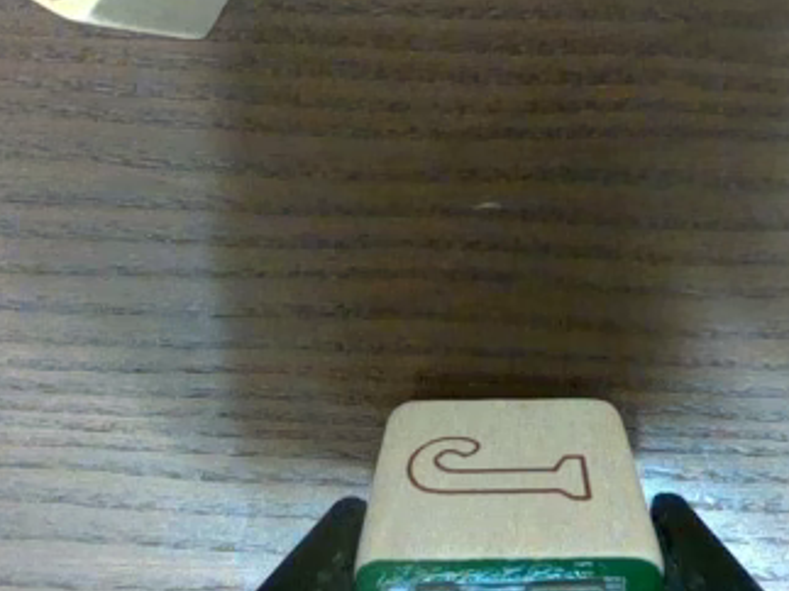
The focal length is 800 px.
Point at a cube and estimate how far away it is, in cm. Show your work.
Pixel: (506, 543)
Edges: (360, 551), (658, 551)
Span in the image = 658 - 360 = 298 px
Real span: about 2.8 cm
Distance from the camera = focal length * real span / span in the image = 800 * 2.8 / 298 = 7.5 cm
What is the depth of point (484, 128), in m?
0.098
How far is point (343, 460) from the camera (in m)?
0.108
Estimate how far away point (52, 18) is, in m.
0.095
